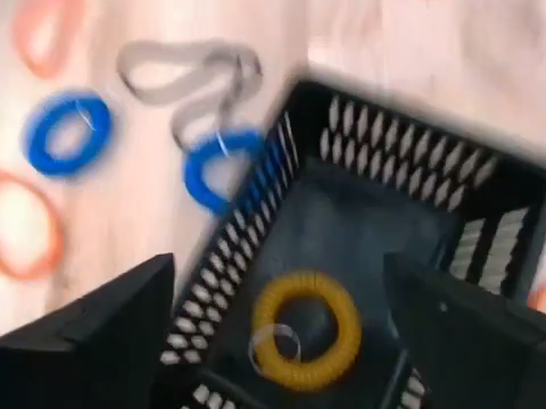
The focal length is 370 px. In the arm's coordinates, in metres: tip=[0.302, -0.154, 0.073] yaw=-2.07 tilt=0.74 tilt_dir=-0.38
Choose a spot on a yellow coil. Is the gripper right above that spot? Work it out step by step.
Yellow coil: pixel (305, 376)
Spot straight below the gripper: (286, 303)
Offset right in the image: about 0.007 m
Offset up in the image: about -0.032 m
Image right, in the arm's axes = (cos(yaw), sin(yaw)) = (cos(-2.07), sin(-2.07)) = (-0.479, -0.878)
Image up, in the arm's axes = (-sin(yaw), cos(yaw)) = (0.878, -0.479)
Move = offset right * image right + offset up * image up = 0.007 * (-0.479, -0.878) + (-0.032) * (0.878, -0.479) = (-0.031, 0.009) m
Goal = tip + move = (0.302, -0.154) + (-0.031, 0.009) = (0.271, -0.145) m
Distance to move = sqrt((-0.031)^2 + 0.009^2) = 0.032 m
Lined up (within 0.02 m)? 0.032 >= 0.02, so no
